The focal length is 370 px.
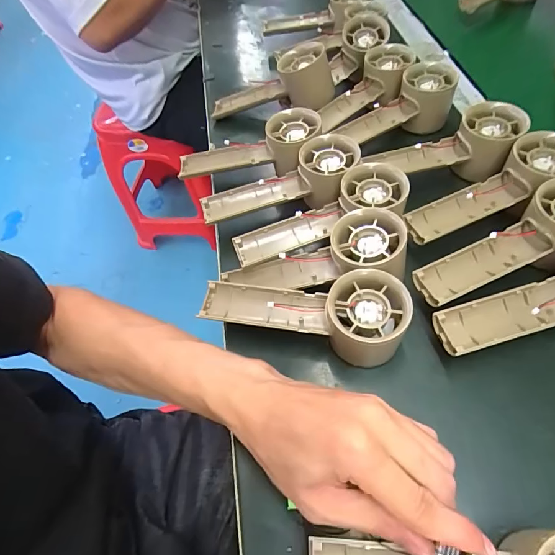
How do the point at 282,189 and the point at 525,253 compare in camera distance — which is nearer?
the point at 525,253

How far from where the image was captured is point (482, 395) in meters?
0.262

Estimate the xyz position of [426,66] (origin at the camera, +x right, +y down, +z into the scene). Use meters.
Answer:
(0.167, -0.237, 0.404)

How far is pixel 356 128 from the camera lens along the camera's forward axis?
16.03 inches

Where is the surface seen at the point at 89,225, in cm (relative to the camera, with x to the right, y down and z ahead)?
(-92.6, -26.2, 182.2)

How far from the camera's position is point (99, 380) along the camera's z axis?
0.319 m

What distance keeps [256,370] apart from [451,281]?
17.0 cm

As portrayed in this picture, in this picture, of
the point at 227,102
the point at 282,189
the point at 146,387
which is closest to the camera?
the point at 146,387

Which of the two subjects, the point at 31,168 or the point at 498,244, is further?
the point at 31,168

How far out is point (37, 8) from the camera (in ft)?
2.412

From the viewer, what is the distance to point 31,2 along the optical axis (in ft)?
2.406

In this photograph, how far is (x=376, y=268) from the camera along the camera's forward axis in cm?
26.8

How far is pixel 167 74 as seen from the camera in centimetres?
83.1

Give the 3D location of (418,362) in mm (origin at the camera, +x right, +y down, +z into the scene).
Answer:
(106, 64, 278)

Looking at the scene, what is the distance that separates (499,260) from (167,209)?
1594 mm

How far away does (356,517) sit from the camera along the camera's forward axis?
19.3 cm

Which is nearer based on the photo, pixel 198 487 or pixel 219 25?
pixel 198 487

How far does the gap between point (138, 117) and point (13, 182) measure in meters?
1.359

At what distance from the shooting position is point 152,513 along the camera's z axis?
0.359 meters

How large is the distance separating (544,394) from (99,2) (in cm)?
82.3

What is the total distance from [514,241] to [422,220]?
0.242 feet

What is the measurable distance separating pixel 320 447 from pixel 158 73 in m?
0.889

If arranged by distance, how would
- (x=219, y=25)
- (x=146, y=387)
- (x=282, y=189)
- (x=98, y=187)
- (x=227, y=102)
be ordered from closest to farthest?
(x=146, y=387) → (x=282, y=189) → (x=227, y=102) → (x=219, y=25) → (x=98, y=187)
